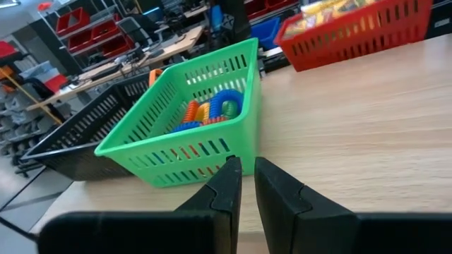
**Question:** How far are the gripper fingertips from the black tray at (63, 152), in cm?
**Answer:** 18.4 centimetres

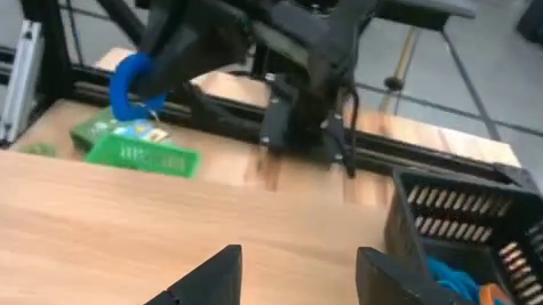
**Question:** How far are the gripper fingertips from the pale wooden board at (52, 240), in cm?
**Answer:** 17.7 centimetres

